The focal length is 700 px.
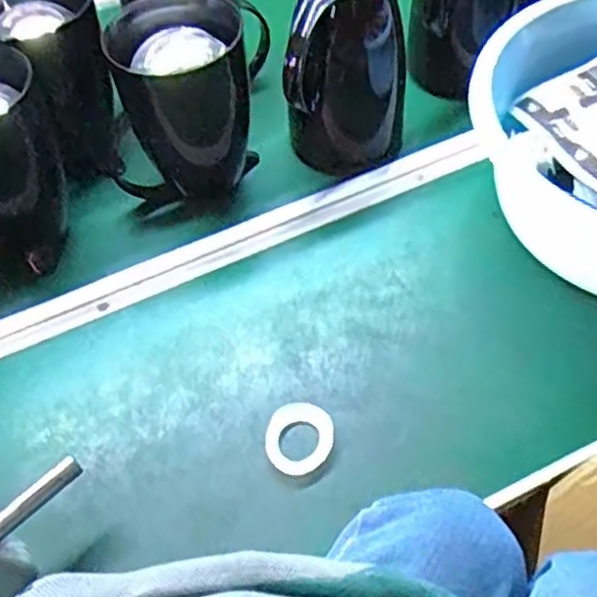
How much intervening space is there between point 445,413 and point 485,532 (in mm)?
178

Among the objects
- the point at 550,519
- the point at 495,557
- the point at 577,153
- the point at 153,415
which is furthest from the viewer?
the point at 577,153

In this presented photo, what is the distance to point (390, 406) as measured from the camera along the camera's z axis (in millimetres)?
614

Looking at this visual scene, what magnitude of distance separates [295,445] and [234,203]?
0.313m

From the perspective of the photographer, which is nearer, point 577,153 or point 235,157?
point 577,153

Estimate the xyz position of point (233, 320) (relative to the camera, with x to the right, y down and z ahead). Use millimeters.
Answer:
(-62, 21, 671)

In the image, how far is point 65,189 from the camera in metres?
0.748

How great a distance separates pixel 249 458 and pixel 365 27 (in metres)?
0.428

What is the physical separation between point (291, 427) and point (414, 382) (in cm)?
11.8

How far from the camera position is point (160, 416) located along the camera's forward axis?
61.7 centimetres

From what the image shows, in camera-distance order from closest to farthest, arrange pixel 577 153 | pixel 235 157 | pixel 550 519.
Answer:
pixel 550 519
pixel 577 153
pixel 235 157

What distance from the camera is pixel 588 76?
741 mm

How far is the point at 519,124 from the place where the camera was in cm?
71.7

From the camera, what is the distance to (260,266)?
2.357 feet

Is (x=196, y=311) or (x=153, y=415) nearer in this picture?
(x=153, y=415)

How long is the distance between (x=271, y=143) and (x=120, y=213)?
0.649 ft

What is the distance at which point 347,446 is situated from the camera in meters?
0.596

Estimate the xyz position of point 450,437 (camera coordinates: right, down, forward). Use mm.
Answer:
(127, 117, 594)

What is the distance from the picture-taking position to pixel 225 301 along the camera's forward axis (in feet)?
2.254

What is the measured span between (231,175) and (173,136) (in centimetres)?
7.3

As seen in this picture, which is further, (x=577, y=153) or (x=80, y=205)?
(x=80, y=205)

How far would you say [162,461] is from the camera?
0.601 m

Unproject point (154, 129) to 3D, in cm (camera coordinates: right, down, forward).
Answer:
(-14.6, -17.1, 71.2)
